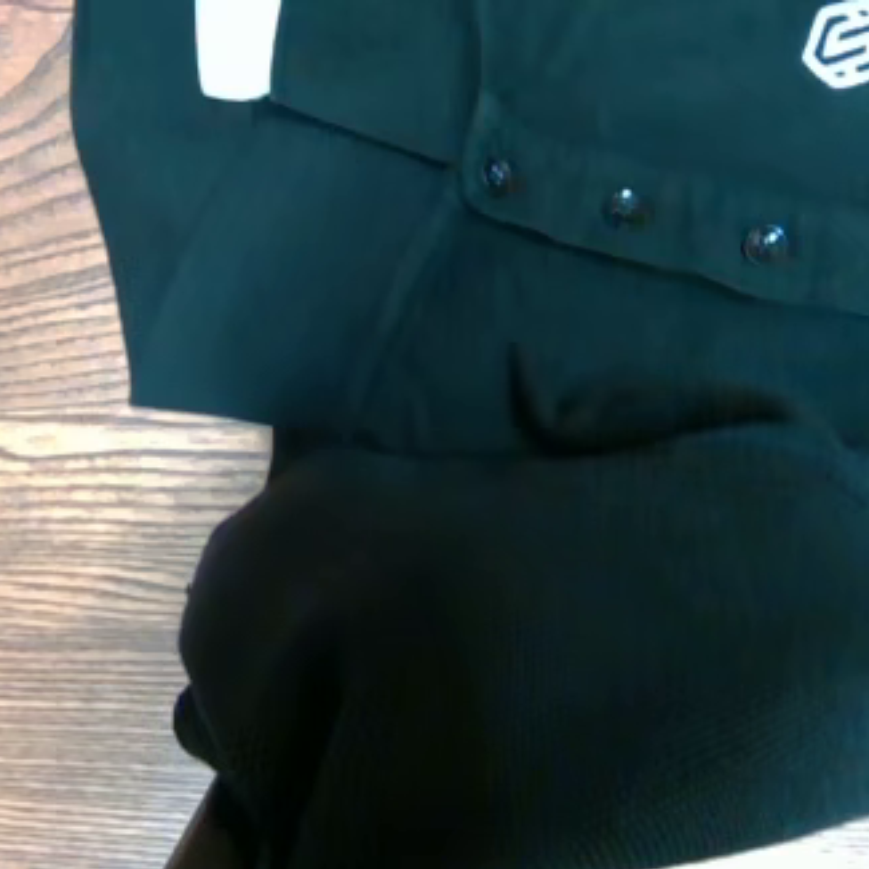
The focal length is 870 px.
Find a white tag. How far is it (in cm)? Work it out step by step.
Location: (250, 44)
Edges: (199, 50), (274, 50)
Span in pixels = 274 - 199 = 75 px
True span ~ 2.2 cm
Distance = focal length * true span / span in pixels = 870 * 2.2 / 75 = 25.5 cm
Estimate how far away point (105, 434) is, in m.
0.282
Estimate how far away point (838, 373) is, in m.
0.241
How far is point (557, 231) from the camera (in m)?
0.242
